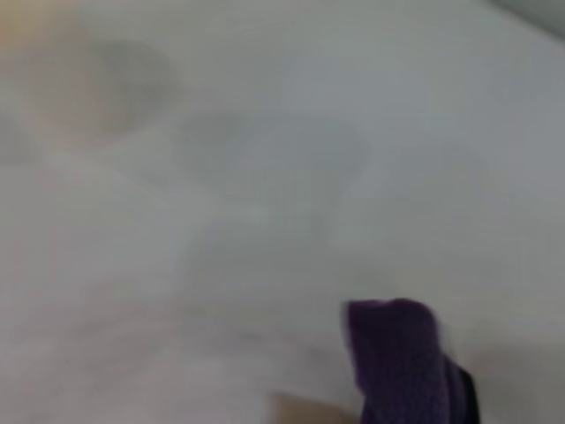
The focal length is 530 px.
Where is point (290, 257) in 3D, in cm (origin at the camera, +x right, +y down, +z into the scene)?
(0.1, 2.2, 27.0)

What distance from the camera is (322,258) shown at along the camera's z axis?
10.64 inches

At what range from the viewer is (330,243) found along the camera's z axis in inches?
10.78

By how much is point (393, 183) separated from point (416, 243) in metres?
0.036

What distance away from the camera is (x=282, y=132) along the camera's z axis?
0.303m

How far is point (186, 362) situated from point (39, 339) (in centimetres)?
7.0

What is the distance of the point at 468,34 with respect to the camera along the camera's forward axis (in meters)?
0.335

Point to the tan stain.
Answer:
[301, 412]

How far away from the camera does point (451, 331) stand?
0.836 ft

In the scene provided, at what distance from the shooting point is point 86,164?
294 mm

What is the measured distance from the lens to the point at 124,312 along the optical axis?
0.258 metres

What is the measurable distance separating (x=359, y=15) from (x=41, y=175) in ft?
0.699

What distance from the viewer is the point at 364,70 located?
0.323 m

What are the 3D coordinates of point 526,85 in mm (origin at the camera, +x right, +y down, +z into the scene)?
(140, -76, 318)

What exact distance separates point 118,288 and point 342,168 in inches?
5.18
